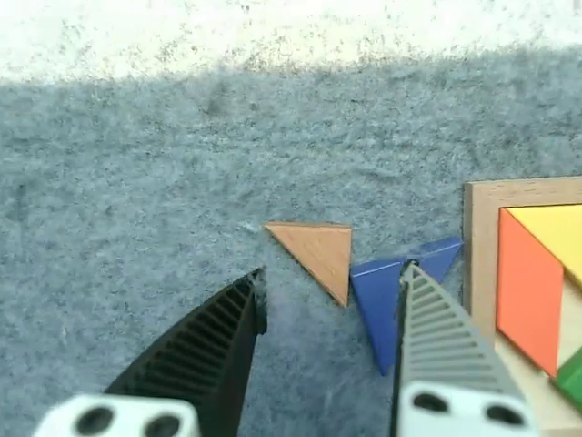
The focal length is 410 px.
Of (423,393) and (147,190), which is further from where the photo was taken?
(147,190)

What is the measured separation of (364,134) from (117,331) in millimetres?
131

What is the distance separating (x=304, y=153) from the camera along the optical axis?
0.163m

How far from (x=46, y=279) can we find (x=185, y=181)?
7.2cm

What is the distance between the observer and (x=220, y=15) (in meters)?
0.154

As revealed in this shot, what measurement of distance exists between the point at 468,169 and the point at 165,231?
0.124 metres

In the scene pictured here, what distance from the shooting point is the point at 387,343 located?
168 mm

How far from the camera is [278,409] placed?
18.0cm

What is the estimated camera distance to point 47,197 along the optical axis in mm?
166

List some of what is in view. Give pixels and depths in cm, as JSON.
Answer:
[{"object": "purple-blue triangle", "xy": [386, 295], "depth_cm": 16.3}, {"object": "tan triangle", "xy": [319, 255], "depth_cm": 16.1}]

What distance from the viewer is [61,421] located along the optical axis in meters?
0.070

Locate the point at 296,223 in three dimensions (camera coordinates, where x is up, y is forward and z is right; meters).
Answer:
(-0.002, 0.165, 0.002)

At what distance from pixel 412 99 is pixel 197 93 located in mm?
83

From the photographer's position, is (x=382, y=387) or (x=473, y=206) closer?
(x=473, y=206)

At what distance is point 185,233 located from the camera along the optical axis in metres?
0.167

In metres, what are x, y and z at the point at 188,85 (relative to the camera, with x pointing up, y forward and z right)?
(0.052, 0.159, -0.040)

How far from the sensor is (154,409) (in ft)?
0.240

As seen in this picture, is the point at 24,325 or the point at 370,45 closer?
the point at 370,45
